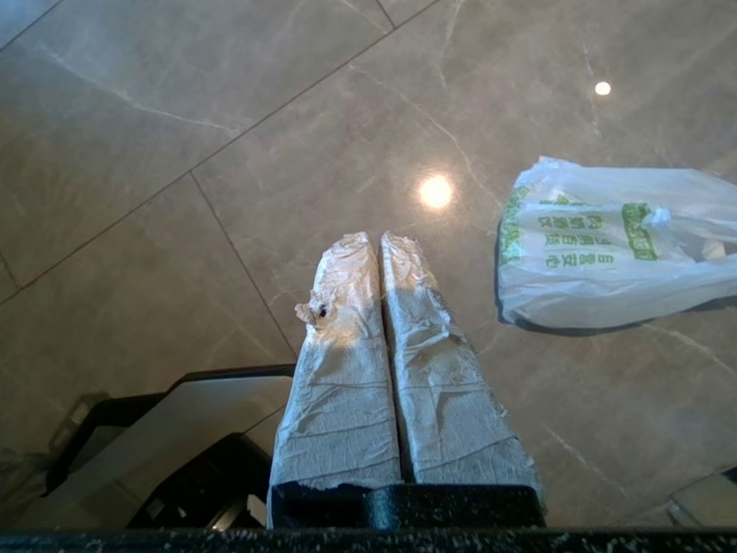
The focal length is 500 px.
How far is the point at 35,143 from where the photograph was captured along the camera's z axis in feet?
2.816

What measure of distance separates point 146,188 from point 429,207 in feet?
1.582

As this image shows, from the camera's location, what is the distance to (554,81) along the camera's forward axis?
751 mm

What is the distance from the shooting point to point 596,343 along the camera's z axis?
29.36 inches

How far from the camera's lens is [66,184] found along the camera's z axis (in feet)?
2.792

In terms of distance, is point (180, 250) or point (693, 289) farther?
point (180, 250)

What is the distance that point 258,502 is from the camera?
564 millimetres

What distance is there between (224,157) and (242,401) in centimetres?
43.9

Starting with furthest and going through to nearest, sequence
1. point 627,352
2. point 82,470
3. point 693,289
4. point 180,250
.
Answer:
point 180,250 > point 627,352 > point 82,470 > point 693,289

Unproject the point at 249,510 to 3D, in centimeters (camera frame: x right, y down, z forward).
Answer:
(-14.0, 27.3, 56.8)

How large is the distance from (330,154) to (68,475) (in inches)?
23.07

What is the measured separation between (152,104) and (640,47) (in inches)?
30.23

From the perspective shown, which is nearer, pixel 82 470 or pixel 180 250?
pixel 82 470

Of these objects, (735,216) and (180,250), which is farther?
(180,250)

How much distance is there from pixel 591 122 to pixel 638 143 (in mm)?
71

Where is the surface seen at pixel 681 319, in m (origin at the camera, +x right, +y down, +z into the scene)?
(0.441, 0.060, 0.730)

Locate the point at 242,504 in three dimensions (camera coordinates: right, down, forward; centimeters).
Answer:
(-14.9, 26.8, 57.0)

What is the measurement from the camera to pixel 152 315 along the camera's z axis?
0.832 metres

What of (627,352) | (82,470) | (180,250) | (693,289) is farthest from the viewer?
(180,250)

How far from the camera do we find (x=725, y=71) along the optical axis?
0.723 m

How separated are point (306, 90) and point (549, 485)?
0.713 metres

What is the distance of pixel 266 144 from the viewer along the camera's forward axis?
2.639 feet

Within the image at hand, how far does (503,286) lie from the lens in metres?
0.678
